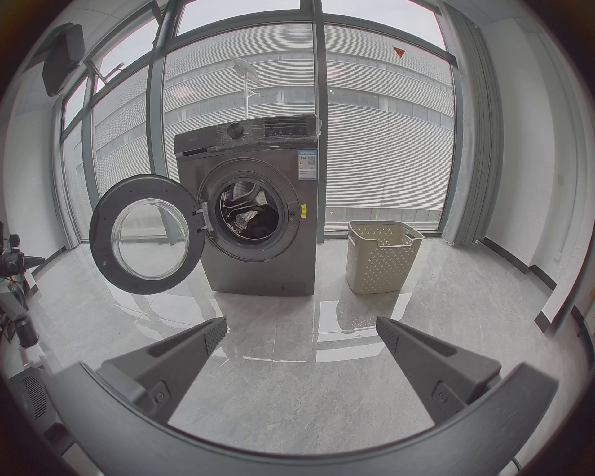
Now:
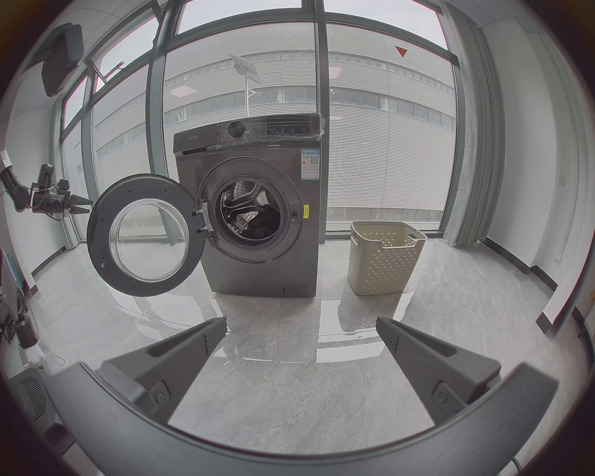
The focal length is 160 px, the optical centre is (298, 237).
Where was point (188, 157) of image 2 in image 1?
[188, 158]
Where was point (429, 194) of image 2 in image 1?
[427, 193]
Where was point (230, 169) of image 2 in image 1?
[229, 170]
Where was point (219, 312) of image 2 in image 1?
[219, 312]
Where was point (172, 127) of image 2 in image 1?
[171, 128]
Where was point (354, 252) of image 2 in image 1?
[352, 251]
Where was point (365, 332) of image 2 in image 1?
[363, 330]
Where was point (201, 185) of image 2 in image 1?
[201, 185]
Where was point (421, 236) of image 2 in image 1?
[418, 235]
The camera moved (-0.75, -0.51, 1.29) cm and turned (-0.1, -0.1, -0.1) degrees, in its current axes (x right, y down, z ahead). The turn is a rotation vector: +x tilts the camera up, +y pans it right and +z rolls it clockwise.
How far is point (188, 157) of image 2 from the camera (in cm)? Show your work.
Same point in image 1: (188, 158)
Lens distortion: too large to triangulate
Estimated depth ≈ 51.8 cm
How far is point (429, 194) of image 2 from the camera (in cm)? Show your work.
Same point in image 1: (427, 193)
Lens distortion: too large to triangulate
Estimated depth ≈ 132.3 cm
